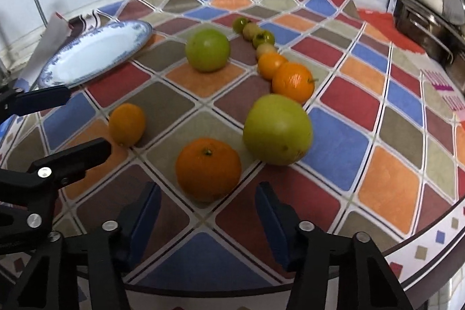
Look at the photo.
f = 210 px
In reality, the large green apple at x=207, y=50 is 4.7 cm wide.
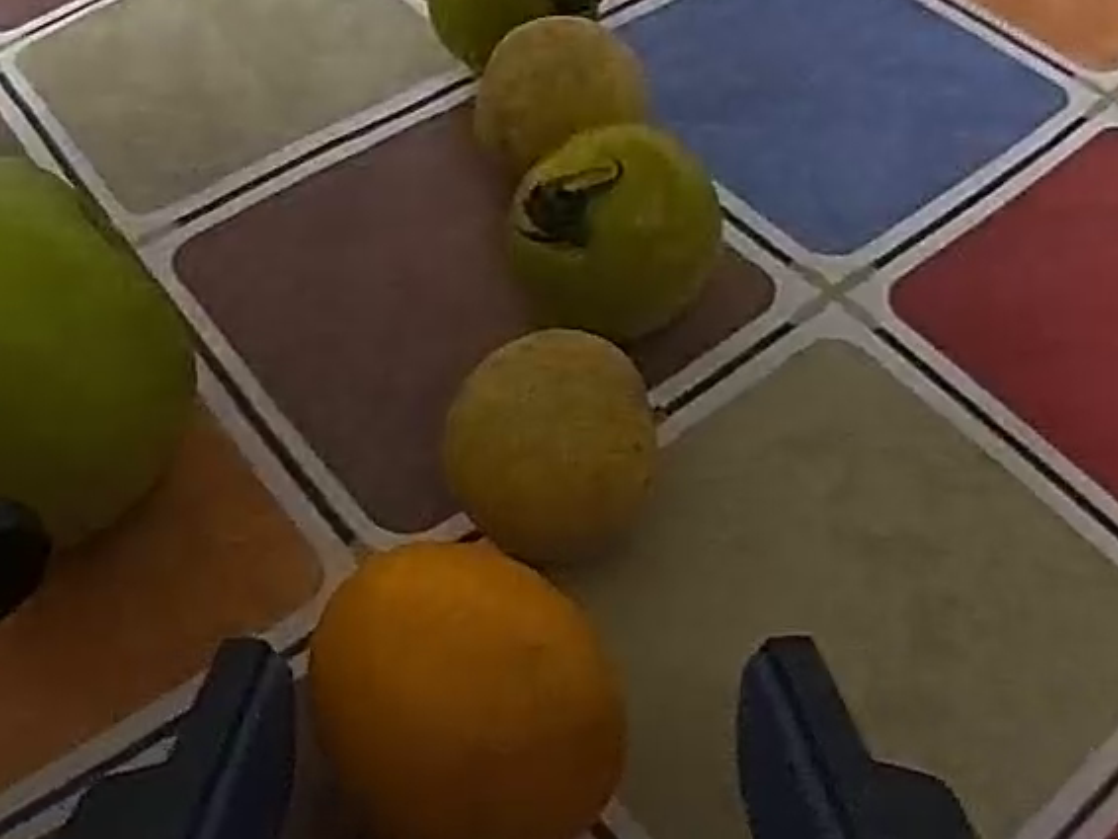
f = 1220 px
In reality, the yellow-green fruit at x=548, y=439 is 2.4 cm wide.
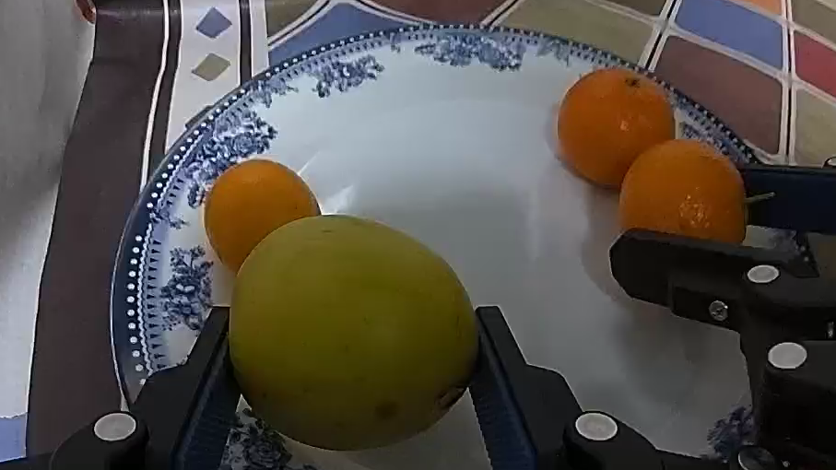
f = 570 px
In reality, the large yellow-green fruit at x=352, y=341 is 4.5 cm wide.
